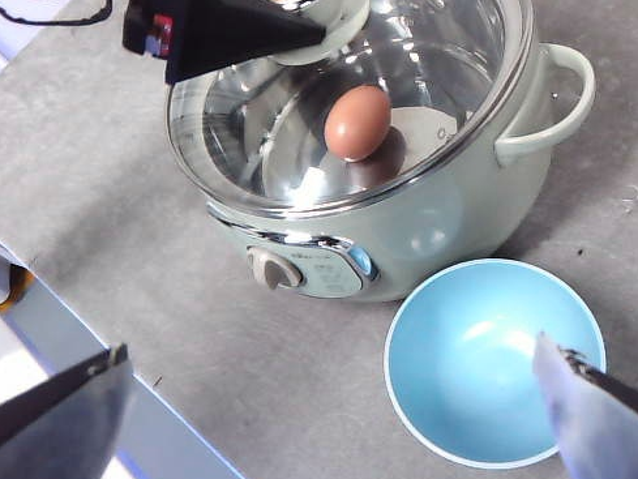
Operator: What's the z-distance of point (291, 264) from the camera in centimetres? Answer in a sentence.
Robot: The depth is 35.8 centimetres.
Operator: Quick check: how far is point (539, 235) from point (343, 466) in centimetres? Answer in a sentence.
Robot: It comes to 20.6 centimetres.
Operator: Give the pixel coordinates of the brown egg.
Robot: (356, 122)
